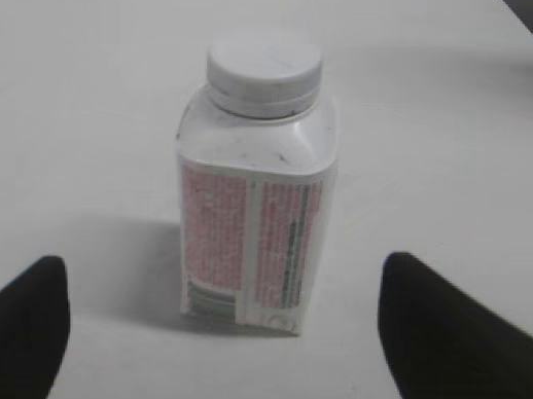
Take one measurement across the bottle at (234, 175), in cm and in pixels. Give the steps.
Real size ≈ 5.4 cm
Opposite edges: (178, 168), (332, 189)
Size in the image = √((332 - 178)² + (189 - 168)²) = 155 px
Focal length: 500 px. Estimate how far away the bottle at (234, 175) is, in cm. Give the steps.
Distance = focal length × real size / size in the image = 500 × 5.4 / 155 = 17.4 cm
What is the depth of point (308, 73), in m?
0.159
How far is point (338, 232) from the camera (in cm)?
27.1
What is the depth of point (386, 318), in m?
0.116
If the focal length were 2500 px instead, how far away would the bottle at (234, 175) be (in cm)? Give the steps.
Distance = focal length × real size / size in the image = 2500 × 5.4 / 155 = 87.1 cm
